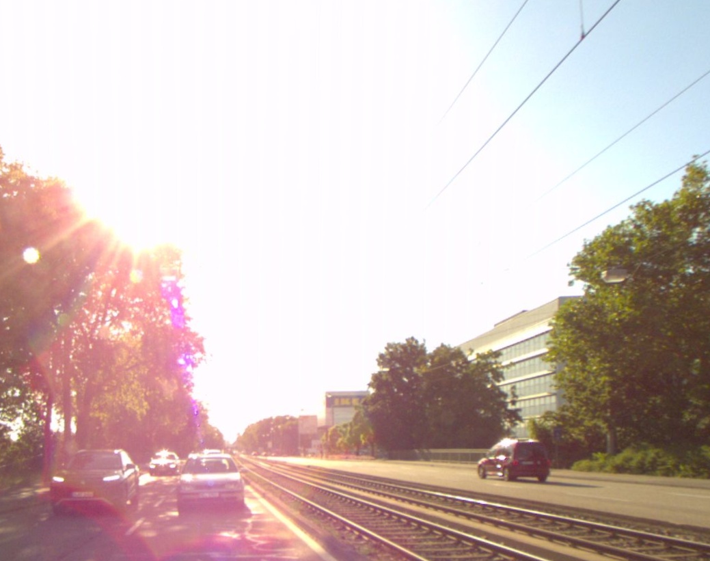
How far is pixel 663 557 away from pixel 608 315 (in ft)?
83.1

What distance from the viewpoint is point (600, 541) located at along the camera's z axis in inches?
475

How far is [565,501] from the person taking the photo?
64.7 feet

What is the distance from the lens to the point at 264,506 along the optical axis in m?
16.5

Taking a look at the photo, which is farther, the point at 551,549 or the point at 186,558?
the point at 551,549

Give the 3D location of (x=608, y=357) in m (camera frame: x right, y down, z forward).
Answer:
(10.68, 3.74, 30.87)

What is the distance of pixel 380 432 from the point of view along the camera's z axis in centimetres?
8014

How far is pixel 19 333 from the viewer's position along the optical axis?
62.1ft

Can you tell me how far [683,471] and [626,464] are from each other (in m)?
3.99

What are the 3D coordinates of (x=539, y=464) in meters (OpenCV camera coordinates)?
(7.47, 7.75, 27.45)

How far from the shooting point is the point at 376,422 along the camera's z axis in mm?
80552

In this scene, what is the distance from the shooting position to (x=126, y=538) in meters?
10.4

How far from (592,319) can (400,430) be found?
161 ft

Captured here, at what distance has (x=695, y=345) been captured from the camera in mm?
34465

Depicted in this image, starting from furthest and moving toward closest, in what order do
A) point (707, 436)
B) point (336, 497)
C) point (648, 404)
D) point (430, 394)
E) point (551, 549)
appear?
point (430, 394) > point (648, 404) > point (707, 436) > point (336, 497) > point (551, 549)

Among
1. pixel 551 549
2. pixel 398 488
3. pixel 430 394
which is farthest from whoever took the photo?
pixel 430 394

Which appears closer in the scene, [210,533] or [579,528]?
[210,533]

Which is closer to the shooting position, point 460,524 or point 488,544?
point 488,544

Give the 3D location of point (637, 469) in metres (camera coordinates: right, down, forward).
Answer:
(13.85, 9.72, 34.19)

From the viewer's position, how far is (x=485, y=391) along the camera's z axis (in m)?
71.6

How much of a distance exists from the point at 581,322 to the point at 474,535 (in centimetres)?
2307

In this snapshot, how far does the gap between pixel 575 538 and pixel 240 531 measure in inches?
260

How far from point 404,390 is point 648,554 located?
7147 centimetres
